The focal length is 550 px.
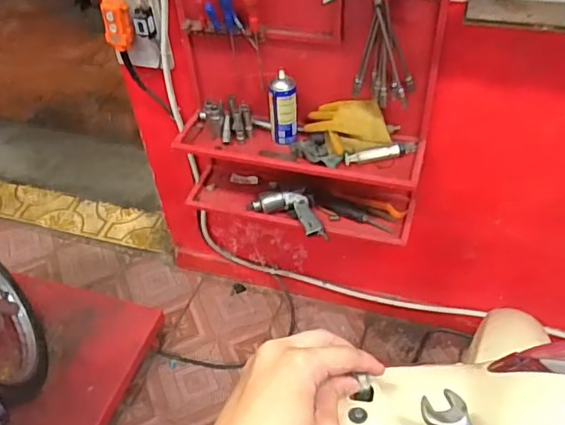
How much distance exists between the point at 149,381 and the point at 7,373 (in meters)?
0.394

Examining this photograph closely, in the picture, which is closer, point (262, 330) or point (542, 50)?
point (542, 50)

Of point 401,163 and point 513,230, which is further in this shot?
point 513,230

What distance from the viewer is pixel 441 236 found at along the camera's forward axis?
1.528 meters

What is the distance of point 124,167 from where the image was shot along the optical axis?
2194mm

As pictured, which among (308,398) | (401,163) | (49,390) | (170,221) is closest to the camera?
(308,398)

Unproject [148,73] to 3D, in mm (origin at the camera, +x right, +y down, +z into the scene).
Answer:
(-335, -345, 1362)

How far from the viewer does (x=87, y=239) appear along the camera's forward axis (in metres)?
2.051

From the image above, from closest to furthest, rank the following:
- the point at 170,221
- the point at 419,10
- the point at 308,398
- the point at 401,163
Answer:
the point at 308,398, the point at 419,10, the point at 401,163, the point at 170,221

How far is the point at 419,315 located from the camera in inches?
67.88

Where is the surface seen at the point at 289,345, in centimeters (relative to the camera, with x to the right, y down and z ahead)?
(0.5, 9.3, 38.5)

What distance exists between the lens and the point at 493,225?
143.4cm

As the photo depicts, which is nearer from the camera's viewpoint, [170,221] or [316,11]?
[316,11]

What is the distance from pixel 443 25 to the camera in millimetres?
1069

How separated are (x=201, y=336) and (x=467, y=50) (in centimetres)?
117.4

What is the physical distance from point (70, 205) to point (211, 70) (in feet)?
3.622

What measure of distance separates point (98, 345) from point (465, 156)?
1.178 meters

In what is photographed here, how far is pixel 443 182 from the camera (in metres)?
1.436

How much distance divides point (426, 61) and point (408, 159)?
0.224 m

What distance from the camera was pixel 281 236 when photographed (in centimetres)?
170.7

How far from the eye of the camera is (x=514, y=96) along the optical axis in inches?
48.14

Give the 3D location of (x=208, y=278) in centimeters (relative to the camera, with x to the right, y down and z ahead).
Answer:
(-25.6, 23.2, 190.2)

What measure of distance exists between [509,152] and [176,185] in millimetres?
927
